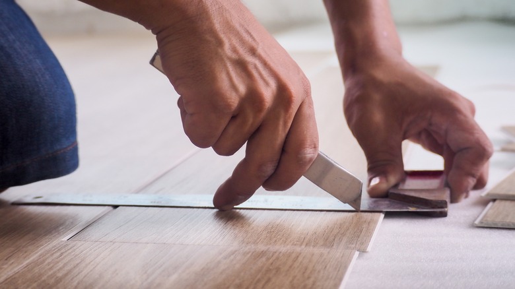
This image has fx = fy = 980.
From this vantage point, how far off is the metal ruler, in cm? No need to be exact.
64
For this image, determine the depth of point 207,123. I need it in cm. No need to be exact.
54
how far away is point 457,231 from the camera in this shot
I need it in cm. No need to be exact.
60
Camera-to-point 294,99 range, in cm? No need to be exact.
54
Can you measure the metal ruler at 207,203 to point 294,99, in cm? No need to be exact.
13
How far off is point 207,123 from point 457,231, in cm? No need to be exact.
17
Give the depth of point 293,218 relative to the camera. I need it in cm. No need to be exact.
61
